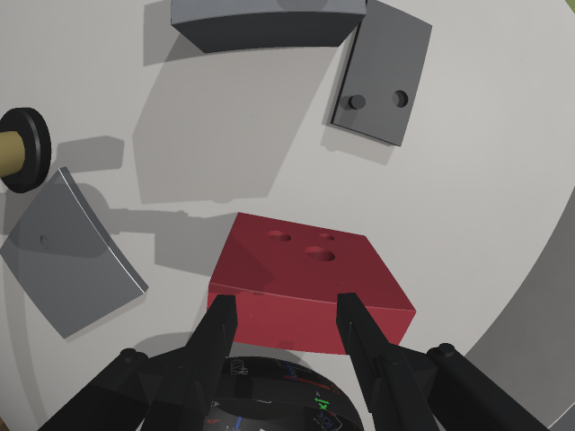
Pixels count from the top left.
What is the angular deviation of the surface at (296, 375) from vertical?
17°
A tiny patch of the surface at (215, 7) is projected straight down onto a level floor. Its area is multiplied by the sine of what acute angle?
90°
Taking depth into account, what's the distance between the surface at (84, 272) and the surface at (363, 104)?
306 mm
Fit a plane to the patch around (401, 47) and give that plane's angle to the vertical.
90°
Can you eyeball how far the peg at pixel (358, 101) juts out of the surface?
10 mm
